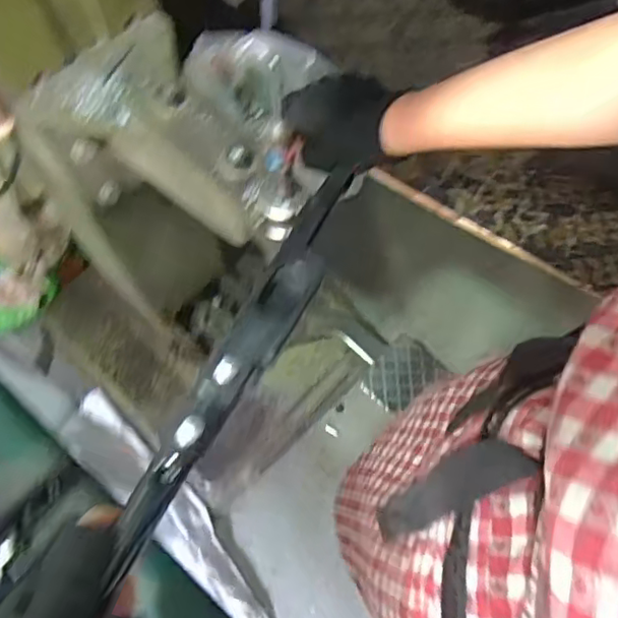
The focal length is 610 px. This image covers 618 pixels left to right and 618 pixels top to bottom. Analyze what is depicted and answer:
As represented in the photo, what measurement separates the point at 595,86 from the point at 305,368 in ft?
3.02

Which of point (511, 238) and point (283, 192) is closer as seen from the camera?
point (283, 192)

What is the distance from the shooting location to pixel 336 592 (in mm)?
1162

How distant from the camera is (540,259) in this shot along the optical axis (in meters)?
0.57

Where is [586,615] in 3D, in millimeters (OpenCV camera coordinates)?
(72, 78, 159)

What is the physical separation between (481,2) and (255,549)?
0.97m

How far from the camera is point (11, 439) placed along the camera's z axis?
468mm

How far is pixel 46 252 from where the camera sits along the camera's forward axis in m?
1.21

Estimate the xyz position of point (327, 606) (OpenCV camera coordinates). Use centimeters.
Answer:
(3.6, 53.8, 115.1)

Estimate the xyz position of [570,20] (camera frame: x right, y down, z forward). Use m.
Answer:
(0.287, -0.317, 0.639)

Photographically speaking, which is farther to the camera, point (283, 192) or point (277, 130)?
point (283, 192)

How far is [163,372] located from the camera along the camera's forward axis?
1155mm

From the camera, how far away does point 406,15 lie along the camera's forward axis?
668 mm

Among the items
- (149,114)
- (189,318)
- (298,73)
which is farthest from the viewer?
(189,318)

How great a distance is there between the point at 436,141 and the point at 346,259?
2.894ft

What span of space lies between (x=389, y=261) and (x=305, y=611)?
69.7cm

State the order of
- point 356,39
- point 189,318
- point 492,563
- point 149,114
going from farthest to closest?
point 189,318, point 356,39, point 149,114, point 492,563

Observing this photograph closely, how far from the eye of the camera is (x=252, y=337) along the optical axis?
11.24 inches

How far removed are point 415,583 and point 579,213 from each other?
0.37 m

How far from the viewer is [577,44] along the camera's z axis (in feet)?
1.15

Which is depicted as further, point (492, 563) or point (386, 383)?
point (386, 383)

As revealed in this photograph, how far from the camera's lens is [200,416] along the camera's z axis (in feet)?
0.91

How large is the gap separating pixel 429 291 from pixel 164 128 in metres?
0.94
